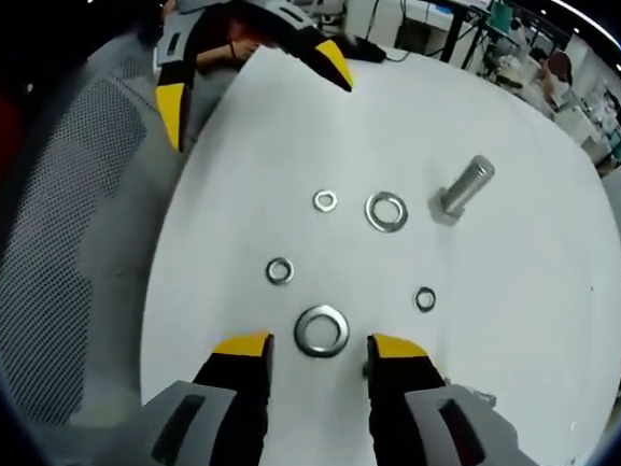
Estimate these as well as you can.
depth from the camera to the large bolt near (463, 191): 137 mm
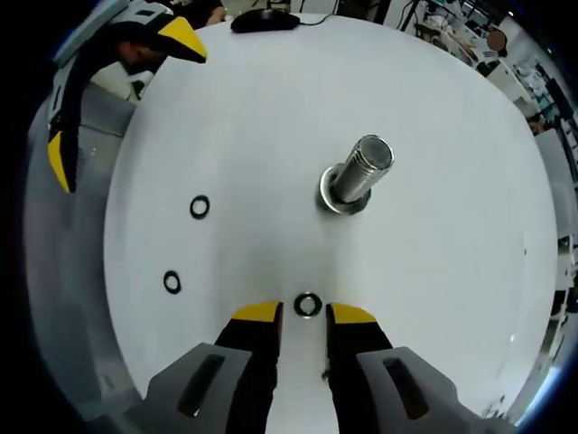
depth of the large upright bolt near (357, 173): 84 mm
